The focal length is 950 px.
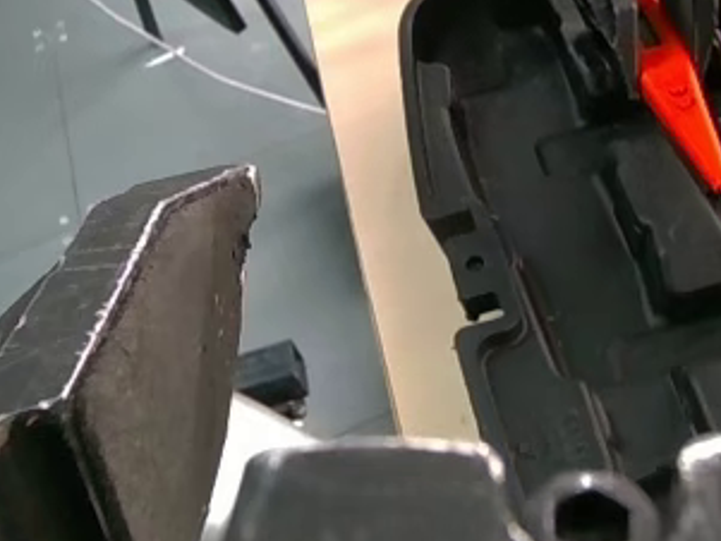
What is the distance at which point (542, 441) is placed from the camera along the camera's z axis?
8.41 inches

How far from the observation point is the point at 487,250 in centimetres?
24.0

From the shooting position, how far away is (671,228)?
0.24m

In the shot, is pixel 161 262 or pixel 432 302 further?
pixel 432 302

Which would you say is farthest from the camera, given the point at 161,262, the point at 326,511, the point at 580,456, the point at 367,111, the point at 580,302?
the point at 367,111

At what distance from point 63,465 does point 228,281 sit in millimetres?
36

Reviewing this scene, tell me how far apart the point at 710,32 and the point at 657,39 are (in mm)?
17

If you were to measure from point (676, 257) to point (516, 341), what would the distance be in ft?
0.15

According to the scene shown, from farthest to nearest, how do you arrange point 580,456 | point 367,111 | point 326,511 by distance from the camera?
1. point 367,111
2. point 580,456
3. point 326,511

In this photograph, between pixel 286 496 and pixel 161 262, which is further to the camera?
pixel 161 262

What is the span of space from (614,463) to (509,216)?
87 mm

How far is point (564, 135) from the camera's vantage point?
0.28 m

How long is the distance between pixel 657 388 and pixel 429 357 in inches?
2.51

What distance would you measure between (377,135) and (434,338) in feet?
0.27

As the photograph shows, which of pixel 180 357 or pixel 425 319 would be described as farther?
pixel 425 319

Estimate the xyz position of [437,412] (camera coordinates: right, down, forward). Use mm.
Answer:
(20, 36, 250)

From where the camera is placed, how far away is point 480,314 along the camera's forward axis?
0.783 feet

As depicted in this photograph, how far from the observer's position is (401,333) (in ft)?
0.88

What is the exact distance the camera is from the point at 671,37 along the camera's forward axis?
26.7 centimetres

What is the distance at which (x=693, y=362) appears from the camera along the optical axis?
23.0cm

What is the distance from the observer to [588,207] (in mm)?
267

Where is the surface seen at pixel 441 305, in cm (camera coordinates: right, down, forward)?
(2.3, 0.9, 26.8)

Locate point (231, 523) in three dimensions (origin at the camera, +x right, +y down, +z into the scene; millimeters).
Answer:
(-6, 13, 52)
